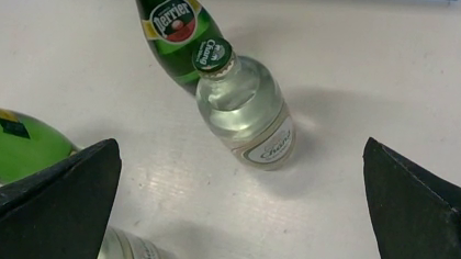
By how much should the gripper move forward to bring its tips level with the green bottle at <6, 144> in cm?
11.8
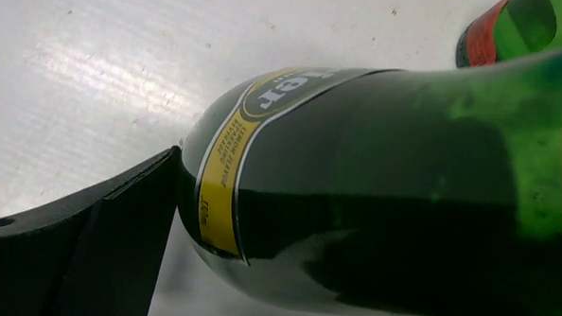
By how much should the gripper move forward to bring its tips level with the bottle at <548, 13> in cm?
6.2
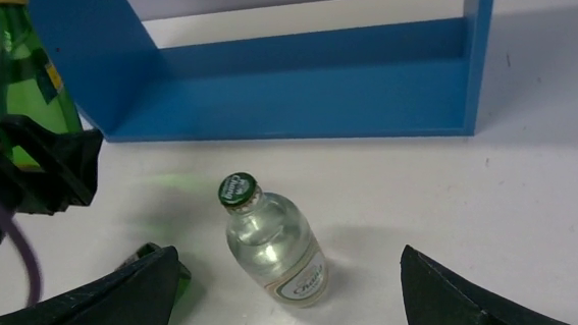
By how much should the gripper move forward to bring its tips level with the green bottle at <30, 89> in cm?
21.3
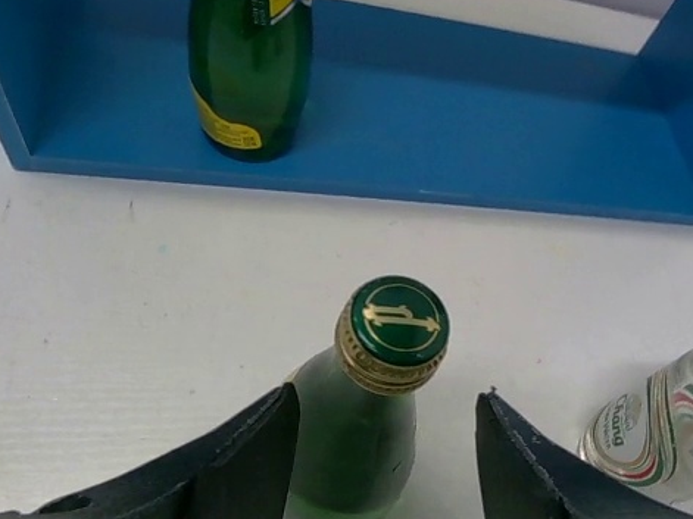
By how much should the gripper move forward to bring its tips level with the green bottle at <249, 22> in cm?
21.9
